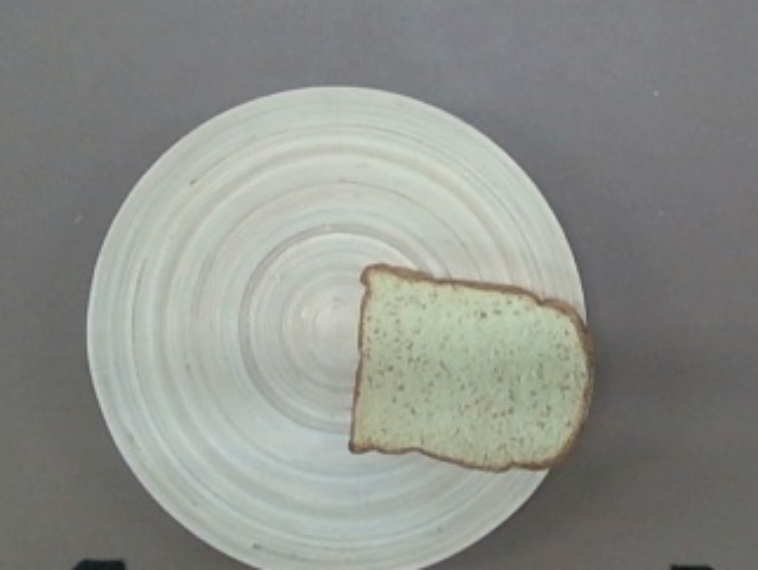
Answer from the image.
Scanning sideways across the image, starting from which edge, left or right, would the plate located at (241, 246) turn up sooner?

left

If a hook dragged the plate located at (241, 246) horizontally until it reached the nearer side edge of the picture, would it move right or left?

left

